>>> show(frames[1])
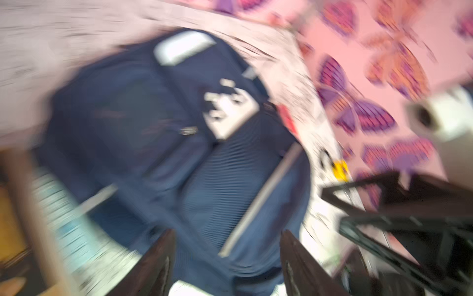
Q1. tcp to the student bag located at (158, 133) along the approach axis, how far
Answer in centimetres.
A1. 16.4

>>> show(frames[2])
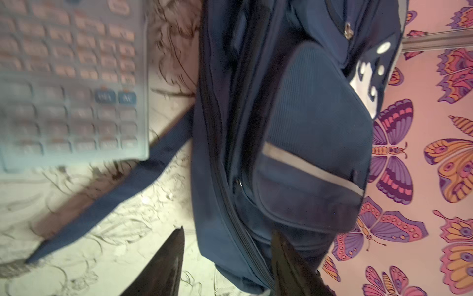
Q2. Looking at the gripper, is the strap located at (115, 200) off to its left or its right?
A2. left

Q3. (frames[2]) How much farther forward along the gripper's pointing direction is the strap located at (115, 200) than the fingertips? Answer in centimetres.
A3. 4.6

